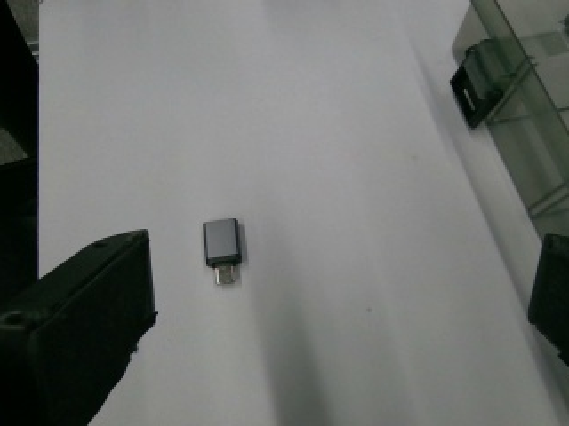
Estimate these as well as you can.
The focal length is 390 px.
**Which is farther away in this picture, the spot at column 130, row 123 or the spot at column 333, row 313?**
spot at column 130, row 123

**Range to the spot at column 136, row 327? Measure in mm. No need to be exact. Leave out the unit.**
84

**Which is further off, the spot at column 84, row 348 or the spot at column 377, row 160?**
spot at column 377, row 160

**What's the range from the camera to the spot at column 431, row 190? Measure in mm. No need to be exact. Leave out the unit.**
171

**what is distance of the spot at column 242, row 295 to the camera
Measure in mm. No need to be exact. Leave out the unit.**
160

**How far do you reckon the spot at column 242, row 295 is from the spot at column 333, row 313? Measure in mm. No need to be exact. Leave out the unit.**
38

